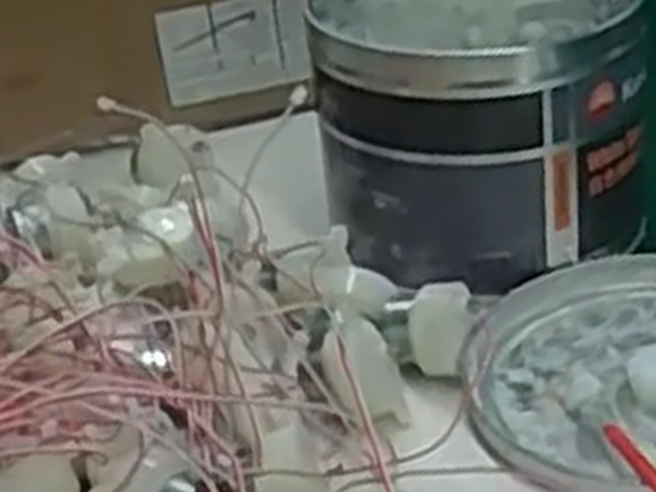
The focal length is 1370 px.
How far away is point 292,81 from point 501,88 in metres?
0.212

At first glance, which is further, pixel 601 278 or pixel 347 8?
pixel 347 8

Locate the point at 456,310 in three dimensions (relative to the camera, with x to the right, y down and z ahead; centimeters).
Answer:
(4.4, 2.2, 46.3)

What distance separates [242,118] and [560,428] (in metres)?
0.284

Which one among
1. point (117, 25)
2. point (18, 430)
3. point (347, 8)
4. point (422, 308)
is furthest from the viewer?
point (117, 25)

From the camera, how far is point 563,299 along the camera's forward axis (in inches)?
19.61

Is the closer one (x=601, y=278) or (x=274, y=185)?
(x=601, y=278)

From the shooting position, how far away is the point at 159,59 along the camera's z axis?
642 millimetres

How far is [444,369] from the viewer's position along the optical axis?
0.467 meters

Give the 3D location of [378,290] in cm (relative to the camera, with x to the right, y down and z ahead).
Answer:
(1.8, 1.6, 47.7)

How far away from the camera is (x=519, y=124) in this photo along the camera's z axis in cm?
47.4

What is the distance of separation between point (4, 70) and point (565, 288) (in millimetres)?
272

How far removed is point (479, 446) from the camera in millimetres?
435

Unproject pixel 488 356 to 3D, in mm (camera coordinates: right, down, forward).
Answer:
(56, 39, 473)

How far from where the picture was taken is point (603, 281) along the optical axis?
503mm

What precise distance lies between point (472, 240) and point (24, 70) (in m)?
0.235

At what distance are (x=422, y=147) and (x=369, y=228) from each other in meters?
0.043

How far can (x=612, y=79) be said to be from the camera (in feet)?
1.573

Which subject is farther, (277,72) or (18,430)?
(277,72)

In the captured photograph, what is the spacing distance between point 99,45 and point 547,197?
23.8 cm

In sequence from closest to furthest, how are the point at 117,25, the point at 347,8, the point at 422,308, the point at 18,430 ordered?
the point at 18,430 → the point at 422,308 → the point at 347,8 → the point at 117,25

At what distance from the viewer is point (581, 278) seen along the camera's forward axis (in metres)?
0.503

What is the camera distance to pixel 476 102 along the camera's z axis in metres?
0.471
